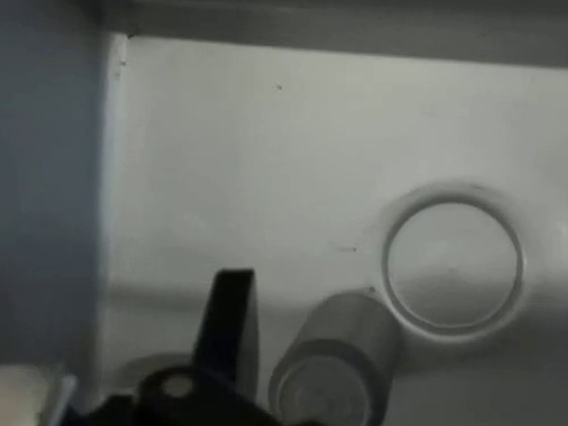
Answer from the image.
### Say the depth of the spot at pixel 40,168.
~0.216 metres

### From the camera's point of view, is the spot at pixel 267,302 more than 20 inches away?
no

